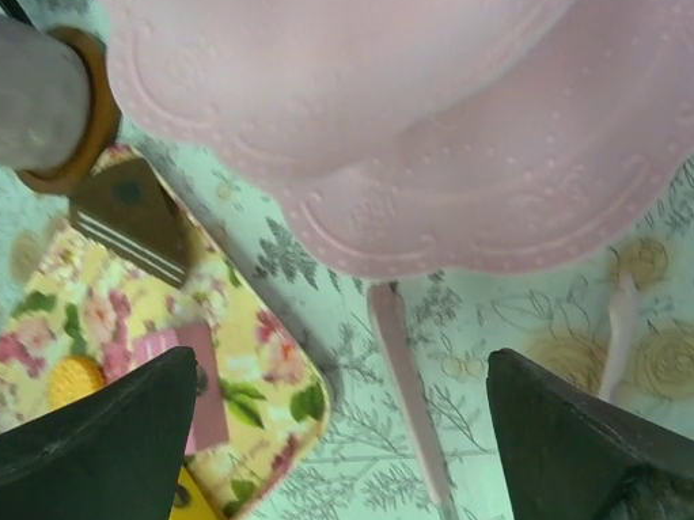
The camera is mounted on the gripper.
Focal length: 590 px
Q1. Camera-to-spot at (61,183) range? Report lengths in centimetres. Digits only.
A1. 38.1

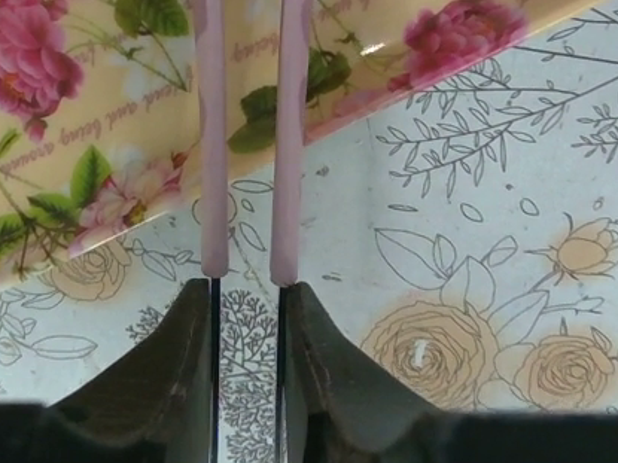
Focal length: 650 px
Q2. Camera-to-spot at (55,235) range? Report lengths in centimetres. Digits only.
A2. 17.1

